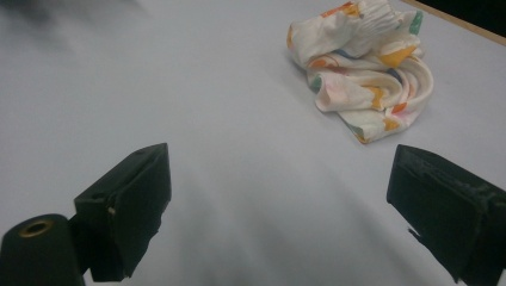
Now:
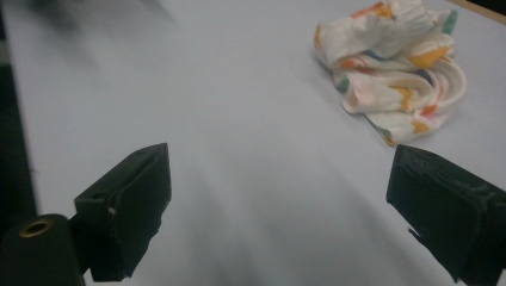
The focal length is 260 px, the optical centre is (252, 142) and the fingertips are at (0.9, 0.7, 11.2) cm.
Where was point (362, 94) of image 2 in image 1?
[333, 92]
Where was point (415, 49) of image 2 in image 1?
[385, 48]
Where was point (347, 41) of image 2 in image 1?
[319, 40]
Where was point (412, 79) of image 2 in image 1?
[382, 78]
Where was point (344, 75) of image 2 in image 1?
[317, 74]
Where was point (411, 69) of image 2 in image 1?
[381, 68]
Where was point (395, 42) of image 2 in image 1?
[364, 40]
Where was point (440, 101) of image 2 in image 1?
[409, 99]
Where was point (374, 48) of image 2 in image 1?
[344, 47]
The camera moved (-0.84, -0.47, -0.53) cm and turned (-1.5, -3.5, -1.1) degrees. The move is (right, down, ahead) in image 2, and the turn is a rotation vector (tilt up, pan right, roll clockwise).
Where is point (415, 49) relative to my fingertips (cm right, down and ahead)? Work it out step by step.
In image 1: (385, 48)
Lens distortion: small
Corrected for the turn = (385, 48) rotated by (1.5, 3.5, 1.1) degrees = (409, 40)
Parallax in y = 40 - 49 = -9 px, too small to triangulate
Depth by eye ~ 19.4 cm
Right of the camera ~ 12.3 cm
Down from the camera ~ -7.0 cm
Offset = (right, down, depth) - fingertips = (12.3, -7.0, 19.4) - (0.9, 0.7, 11.2) = (11.4, -7.7, 8.2) cm
If I closed now, would that point be between the fingertips? no
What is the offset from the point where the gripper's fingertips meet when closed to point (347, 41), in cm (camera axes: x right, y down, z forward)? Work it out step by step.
In image 1: (319, 40)
Lens distortion: small
Corrected for the turn = (319, 40) rotated by (1.5, 3.5, 1.1) degrees = (339, 32)
Parallax in y = 32 - 41 = -9 px, too small to triangulate
Depth by eye ~ 19.6 cm
Right of the camera = (x - centre x) * depth / focal length = (347 - 252) * 19.6 / 260 = 7.2 cm
Down from the camera = (y - centre y) * depth / focal length = (41 - 142) * 19.6 / 260 = -7.6 cm
Offset = (right, down, depth) - fingertips = (7.2, -7.6, 19.6) - (0.9, 0.7, 11.2) = (6.3, -8.3, 8.4) cm
If I closed now, would that point be between the fingertips? no
